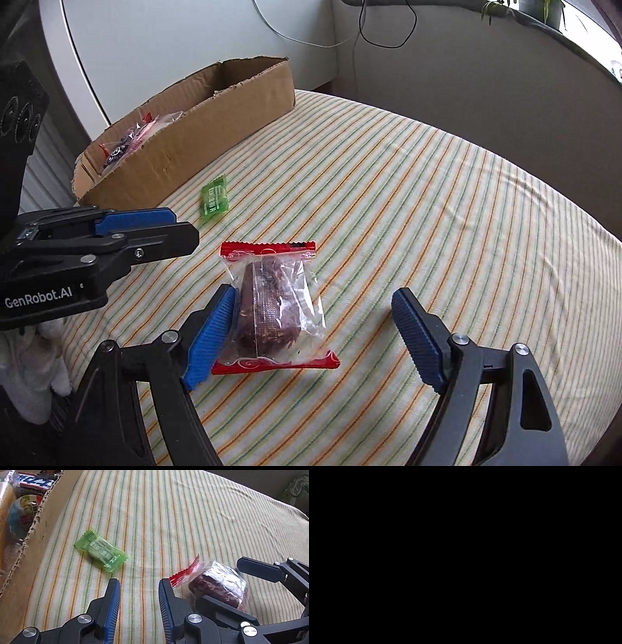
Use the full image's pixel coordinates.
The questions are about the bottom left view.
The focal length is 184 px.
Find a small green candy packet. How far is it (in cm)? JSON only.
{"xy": [101, 553], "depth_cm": 15.7}
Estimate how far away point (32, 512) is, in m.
0.14
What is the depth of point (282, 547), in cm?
24.8
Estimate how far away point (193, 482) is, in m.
0.27
